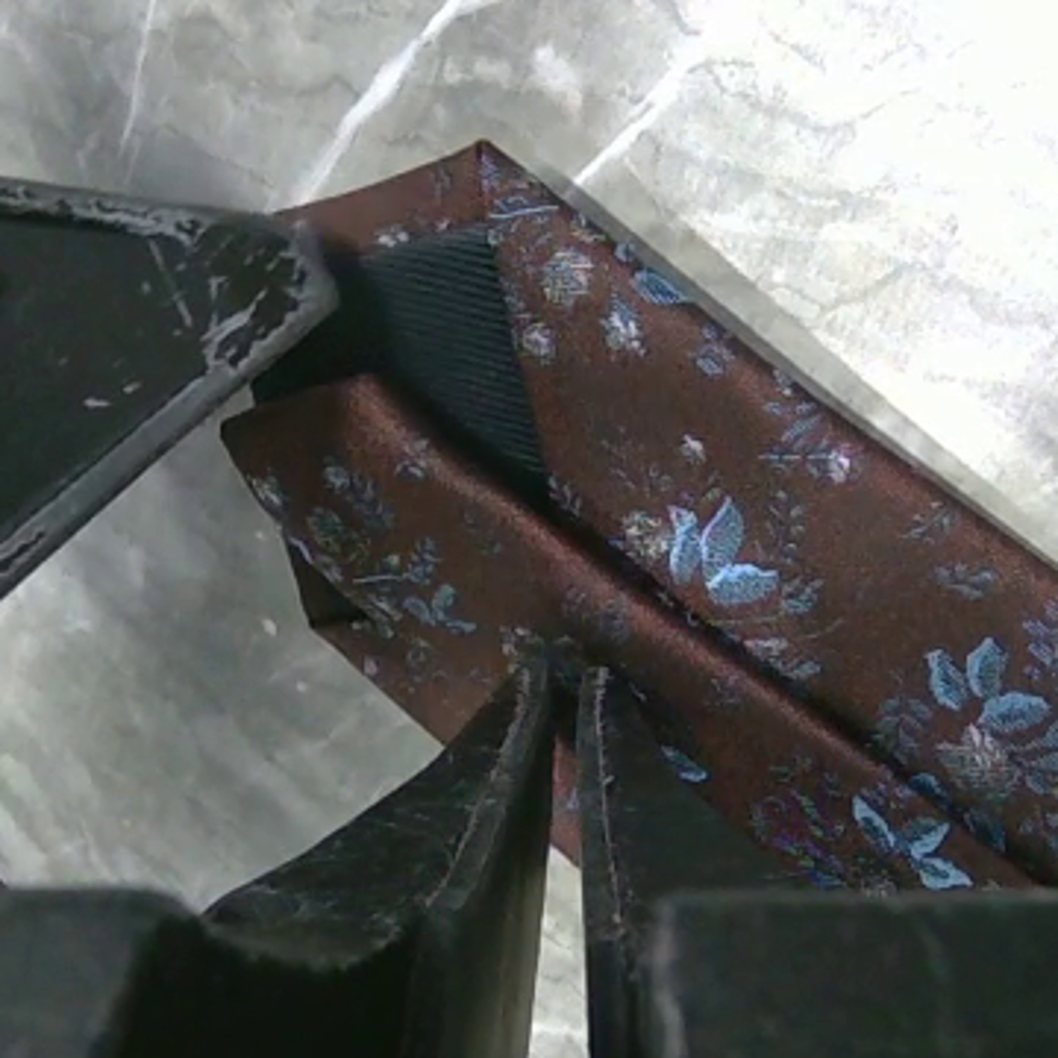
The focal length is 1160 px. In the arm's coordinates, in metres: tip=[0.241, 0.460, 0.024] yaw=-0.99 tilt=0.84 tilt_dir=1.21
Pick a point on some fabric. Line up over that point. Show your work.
Fabric: at (880, 686)
Spot straight below the gripper: (563, 698)
Gap right in the picture ≈ 0.040 m
Gap up in the picture ≈ 0.008 m
Picture right, in the arm's axes = (cos(yaw), sin(yaw)) = (cos(-0.99), sin(-0.99)) = (0.549, -0.836)
Picture up, in the arm's axes = (-sin(yaw), cos(yaw)) = (0.836, 0.549)
Move = gap right × picture right + gap up × picture up = 0.040 × (0.549, -0.836) + 0.008 × (0.836, 0.549) = (0.029, -0.029) m
Target = tip + move = (0.241, 0.460) + (0.029, -0.029) = (0.270, 0.431) m
Length of the move = √(0.029² + (-0.029)²) = 0.041 m
Lined up before moving (within 0.02 m)? 0.041 ≥ 0.02, so no
